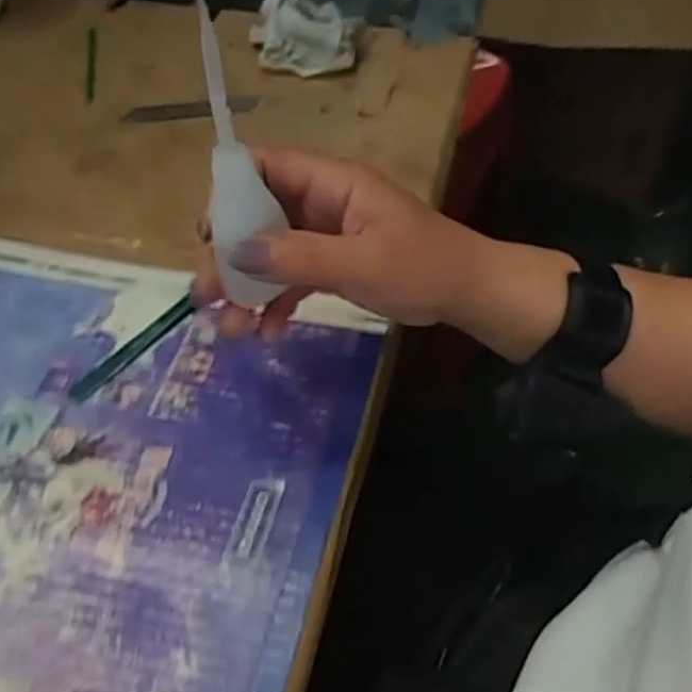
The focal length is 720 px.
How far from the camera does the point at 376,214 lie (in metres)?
0.301

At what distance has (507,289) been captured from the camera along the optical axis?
0.323 metres

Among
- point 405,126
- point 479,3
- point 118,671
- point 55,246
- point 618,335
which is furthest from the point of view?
point 479,3

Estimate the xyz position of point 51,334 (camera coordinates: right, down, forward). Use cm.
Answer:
(-16.1, -0.6, 40.6)

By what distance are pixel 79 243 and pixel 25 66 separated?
243 millimetres

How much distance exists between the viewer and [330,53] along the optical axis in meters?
0.550

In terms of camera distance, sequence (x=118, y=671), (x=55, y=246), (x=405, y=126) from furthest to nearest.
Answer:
(x=405, y=126), (x=55, y=246), (x=118, y=671)

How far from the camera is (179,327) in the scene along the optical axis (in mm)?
404

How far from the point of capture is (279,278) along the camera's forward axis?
28.6cm

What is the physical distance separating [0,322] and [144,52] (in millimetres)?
280

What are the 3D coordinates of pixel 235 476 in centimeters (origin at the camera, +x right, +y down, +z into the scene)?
(-5.3, 6.3, 34.8)

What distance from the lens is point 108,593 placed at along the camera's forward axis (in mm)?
316

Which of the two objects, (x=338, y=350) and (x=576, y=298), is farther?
(x=338, y=350)

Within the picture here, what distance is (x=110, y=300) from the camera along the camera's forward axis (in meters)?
0.422

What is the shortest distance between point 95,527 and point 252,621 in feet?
0.286

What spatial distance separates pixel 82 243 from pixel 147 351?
0.100 metres

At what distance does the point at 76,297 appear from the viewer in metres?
0.421

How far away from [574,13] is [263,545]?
4.123 ft

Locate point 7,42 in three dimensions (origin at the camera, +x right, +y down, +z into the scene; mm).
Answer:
(-276, -249, 616)

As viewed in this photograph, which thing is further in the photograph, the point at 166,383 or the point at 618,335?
the point at 166,383

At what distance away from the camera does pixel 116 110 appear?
541mm

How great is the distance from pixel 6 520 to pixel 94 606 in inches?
2.49
